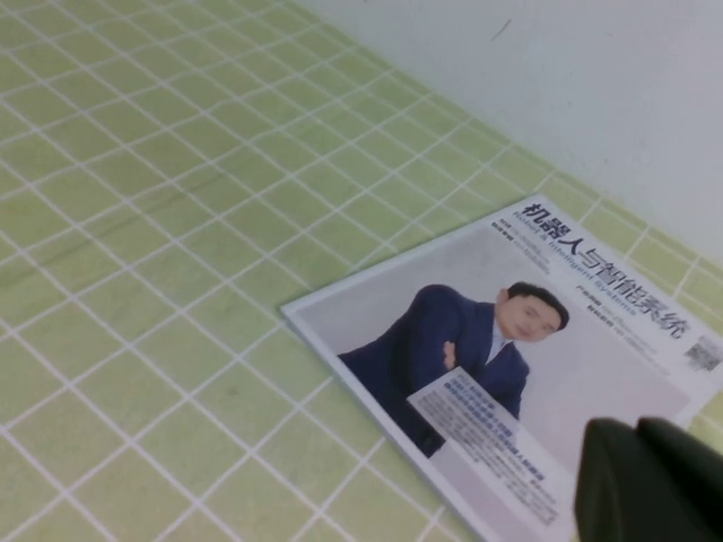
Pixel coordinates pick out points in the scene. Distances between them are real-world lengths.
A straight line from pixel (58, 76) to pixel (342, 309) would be 312 mm long.
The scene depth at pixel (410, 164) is 601 mm.
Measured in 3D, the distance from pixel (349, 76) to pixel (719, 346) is 407 mm.
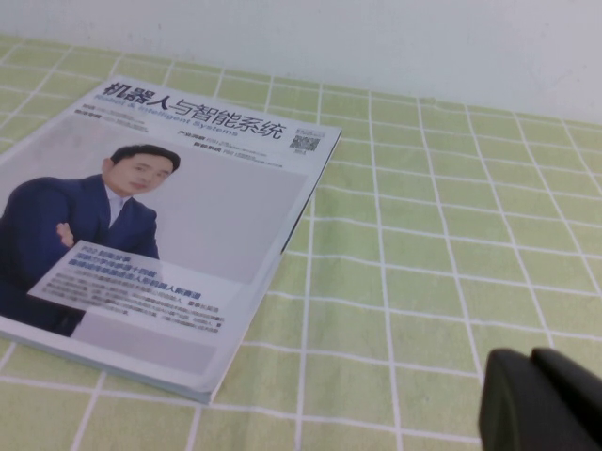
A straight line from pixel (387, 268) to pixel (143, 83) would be 295 mm long.
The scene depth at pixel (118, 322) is 305 mm.
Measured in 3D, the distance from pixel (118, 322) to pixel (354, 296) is 137 mm.
